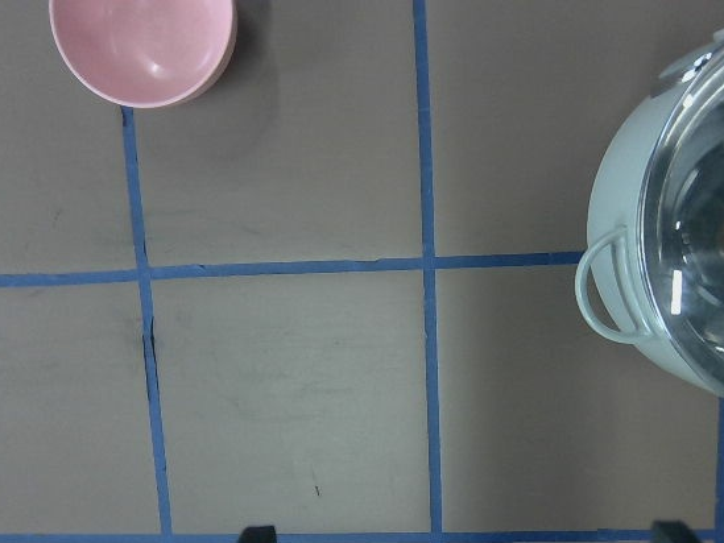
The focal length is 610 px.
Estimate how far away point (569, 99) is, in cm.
48.0
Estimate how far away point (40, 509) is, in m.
0.554
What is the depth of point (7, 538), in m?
0.560
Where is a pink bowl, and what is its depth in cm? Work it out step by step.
Location: (145, 53)
Edge pixels: (61, 54), (231, 54)
Size in the image = 231 - 61 = 170 px
True size ≈ 12.6 cm
Distance from the camera = focal length * true size / size in the image = 610 * 12.6 / 170 = 45.2 cm
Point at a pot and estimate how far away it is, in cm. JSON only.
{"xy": [707, 256], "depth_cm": 44.1}
